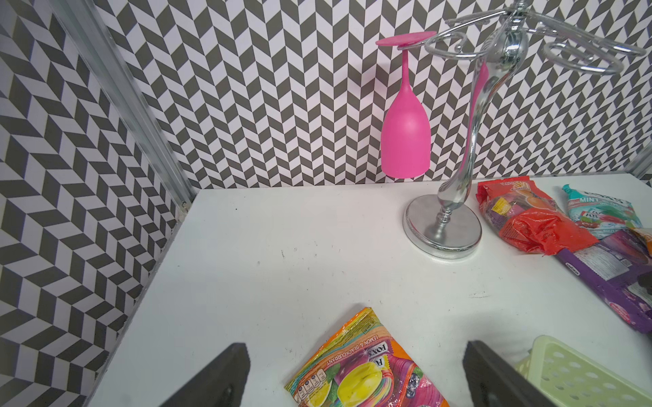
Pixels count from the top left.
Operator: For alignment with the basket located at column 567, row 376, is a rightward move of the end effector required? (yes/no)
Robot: yes
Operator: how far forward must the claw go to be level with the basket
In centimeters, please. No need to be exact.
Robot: approximately 9 centimeters
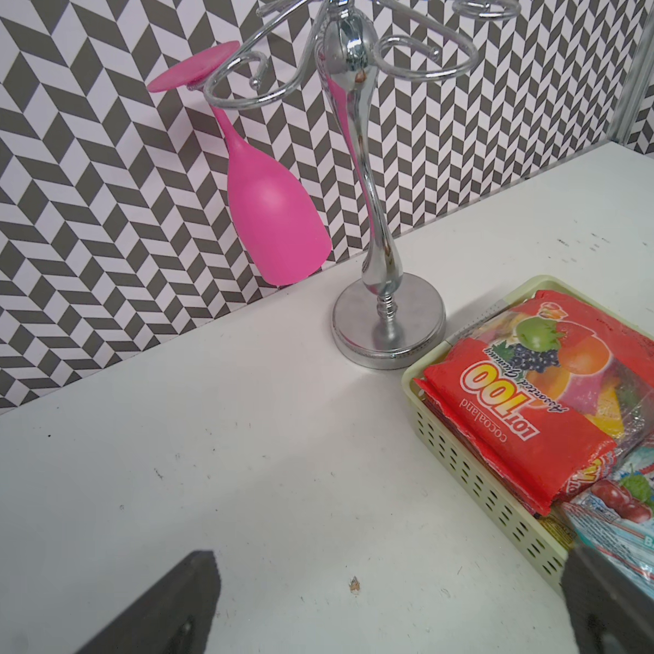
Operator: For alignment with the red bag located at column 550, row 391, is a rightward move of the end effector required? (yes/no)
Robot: yes
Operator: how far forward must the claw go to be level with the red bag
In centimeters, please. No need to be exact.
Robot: approximately 17 centimeters
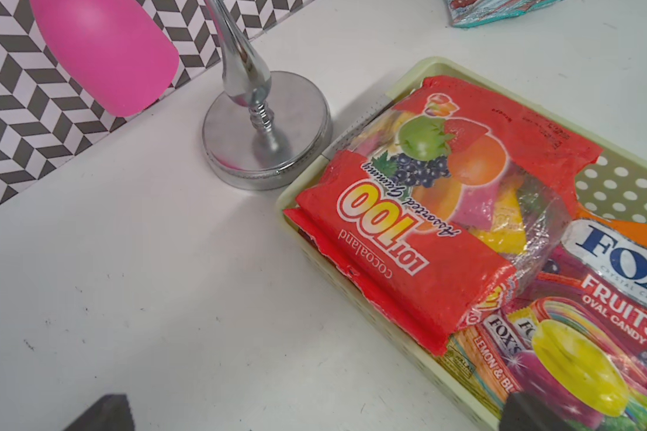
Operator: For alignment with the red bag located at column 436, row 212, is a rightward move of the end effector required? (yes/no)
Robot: yes
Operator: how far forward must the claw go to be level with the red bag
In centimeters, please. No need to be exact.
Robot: approximately 16 centimeters
